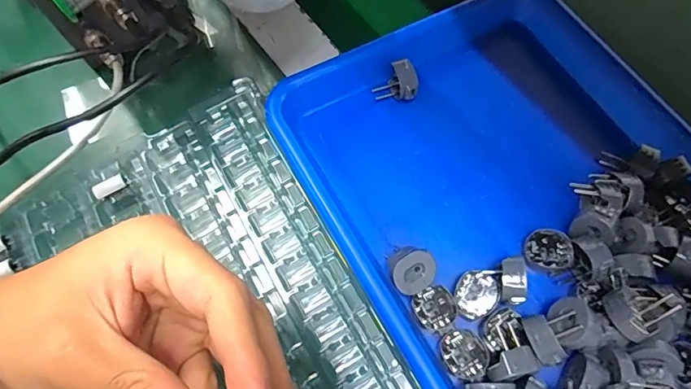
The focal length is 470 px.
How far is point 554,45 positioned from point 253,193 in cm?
26.9

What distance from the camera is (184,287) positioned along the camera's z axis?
0.155m

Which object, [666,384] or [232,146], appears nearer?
[666,384]

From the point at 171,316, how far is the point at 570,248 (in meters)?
0.234

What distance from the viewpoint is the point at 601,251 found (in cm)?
27.4

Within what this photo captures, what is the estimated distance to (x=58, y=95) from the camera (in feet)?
1.204

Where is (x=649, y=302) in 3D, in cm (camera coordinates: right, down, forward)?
(17.1, 6.1, 26.2)

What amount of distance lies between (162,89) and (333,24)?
0.164 meters

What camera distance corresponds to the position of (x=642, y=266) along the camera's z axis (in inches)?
10.64

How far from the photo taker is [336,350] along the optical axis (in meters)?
0.274

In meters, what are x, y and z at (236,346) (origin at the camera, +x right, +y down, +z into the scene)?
(-0.033, 0.046, 0.140)

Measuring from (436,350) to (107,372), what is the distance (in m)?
0.181

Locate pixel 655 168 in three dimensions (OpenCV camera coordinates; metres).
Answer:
(0.203, -0.017, 0.304)

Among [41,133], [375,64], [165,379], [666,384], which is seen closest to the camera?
[165,379]

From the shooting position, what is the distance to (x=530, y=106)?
1.147 ft

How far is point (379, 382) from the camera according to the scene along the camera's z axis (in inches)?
10.61

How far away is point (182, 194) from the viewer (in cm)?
31.6

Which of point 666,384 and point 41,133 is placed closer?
point 666,384

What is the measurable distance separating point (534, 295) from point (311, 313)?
0.138 m

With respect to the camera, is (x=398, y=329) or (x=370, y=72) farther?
(x=370, y=72)

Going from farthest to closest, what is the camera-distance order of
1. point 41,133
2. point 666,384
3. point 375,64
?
point 375,64 > point 41,133 > point 666,384

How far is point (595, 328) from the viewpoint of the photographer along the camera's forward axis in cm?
25.1
